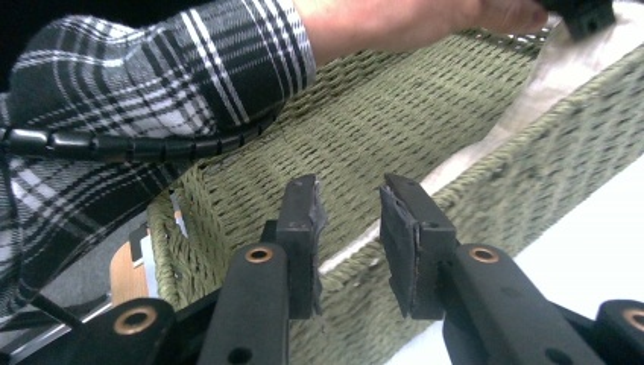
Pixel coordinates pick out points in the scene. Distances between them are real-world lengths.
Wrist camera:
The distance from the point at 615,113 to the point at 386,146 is 174 mm.
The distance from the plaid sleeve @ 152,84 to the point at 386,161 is 211 mm.
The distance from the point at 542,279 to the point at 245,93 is 206 mm.
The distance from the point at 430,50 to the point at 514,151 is 316 mm.
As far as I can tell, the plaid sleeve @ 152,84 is 136 mm from the camera.
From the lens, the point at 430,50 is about 401 mm away.
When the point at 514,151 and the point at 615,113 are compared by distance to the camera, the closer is the point at 514,151.
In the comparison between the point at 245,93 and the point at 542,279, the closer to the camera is the point at 245,93.
